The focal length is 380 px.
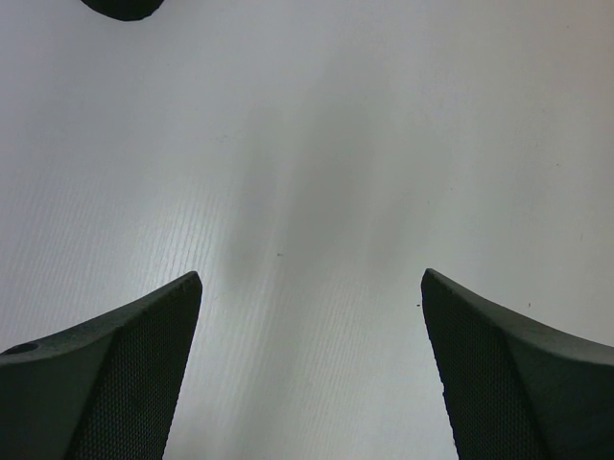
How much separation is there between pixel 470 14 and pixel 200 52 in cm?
24.6

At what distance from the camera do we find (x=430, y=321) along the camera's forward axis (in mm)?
138

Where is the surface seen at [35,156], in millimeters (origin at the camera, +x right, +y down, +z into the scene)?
(-207, -56, 279)

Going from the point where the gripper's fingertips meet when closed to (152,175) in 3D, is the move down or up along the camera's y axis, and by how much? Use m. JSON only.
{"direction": "up", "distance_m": 0.062}

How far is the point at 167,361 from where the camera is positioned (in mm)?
114

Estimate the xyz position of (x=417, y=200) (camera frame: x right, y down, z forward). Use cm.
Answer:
(9.3, -2.7, 33.3)

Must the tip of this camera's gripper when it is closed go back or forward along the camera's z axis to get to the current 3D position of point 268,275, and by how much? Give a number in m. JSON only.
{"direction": "forward", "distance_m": 0.161}

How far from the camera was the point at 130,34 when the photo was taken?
291 millimetres

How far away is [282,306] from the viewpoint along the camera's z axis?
31.2 cm

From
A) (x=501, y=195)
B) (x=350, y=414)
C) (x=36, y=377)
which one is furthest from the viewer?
(x=501, y=195)

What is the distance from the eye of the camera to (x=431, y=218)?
1.102ft

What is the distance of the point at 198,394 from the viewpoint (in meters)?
0.30

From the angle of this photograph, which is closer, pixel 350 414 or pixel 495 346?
pixel 495 346

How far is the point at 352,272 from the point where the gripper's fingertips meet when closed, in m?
0.18

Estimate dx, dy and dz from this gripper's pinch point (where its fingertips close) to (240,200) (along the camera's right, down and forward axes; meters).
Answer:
(-0.057, -0.044, 0.157)

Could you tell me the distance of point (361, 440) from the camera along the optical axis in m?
0.32

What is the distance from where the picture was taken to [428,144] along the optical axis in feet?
1.10

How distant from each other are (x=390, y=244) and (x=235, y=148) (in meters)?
0.15

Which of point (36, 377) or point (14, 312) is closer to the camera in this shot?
point (36, 377)

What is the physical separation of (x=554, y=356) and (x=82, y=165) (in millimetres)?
317

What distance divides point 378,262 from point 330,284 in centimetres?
4.6

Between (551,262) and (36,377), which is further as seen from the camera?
(551,262)

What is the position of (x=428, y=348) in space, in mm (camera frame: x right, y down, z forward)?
(104, 105, 335)

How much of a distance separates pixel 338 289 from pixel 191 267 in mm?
122

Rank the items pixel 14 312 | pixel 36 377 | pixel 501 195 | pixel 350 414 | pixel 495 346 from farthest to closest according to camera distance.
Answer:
1. pixel 501 195
2. pixel 350 414
3. pixel 14 312
4. pixel 495 346
5. pixel 36 377

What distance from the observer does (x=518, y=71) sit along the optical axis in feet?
1.15
